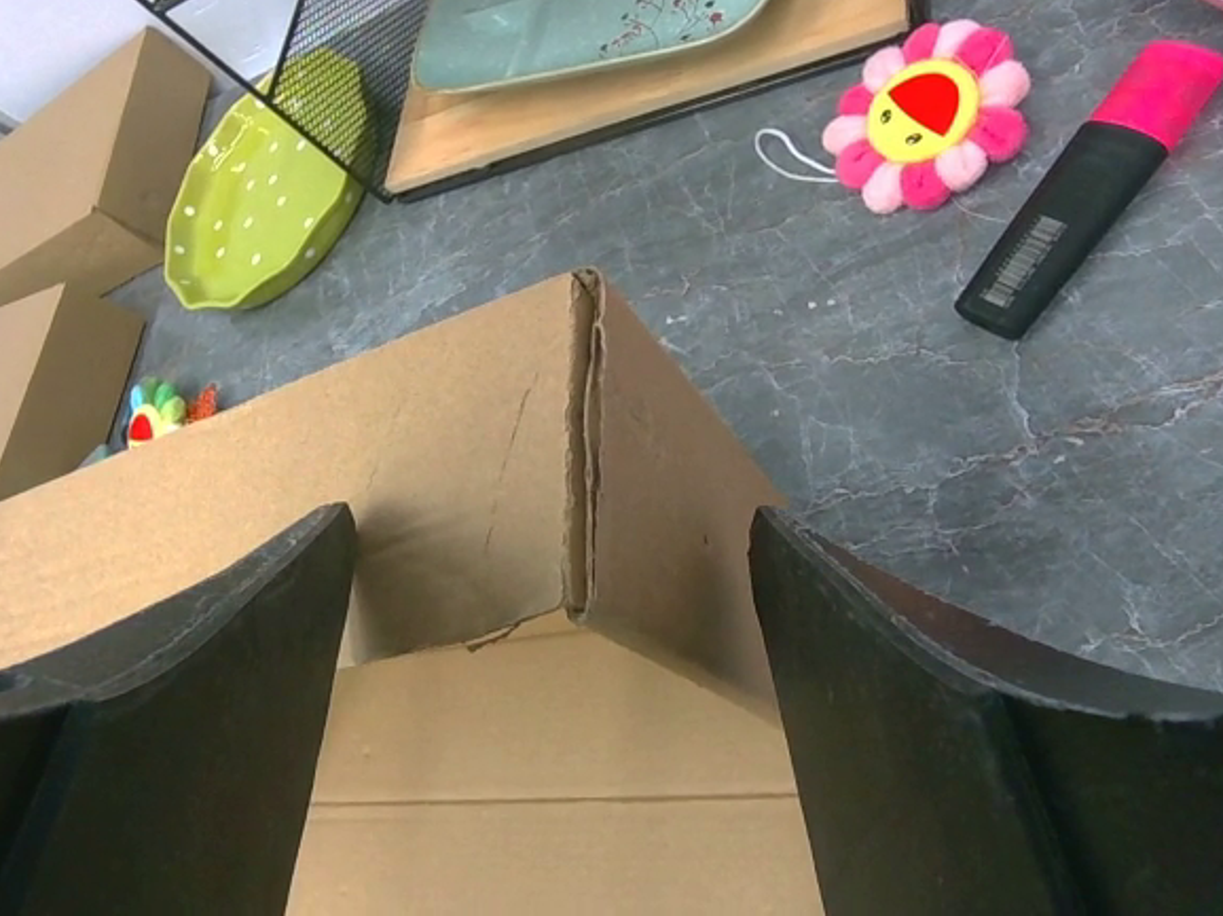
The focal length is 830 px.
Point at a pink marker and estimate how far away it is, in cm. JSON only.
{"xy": [1135, 127], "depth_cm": 25.5}
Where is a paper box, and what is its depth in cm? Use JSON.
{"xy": [553, 498], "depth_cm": 12.8}
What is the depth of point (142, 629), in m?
0.09
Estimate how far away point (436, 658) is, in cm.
35.1
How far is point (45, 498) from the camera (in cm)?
21.3
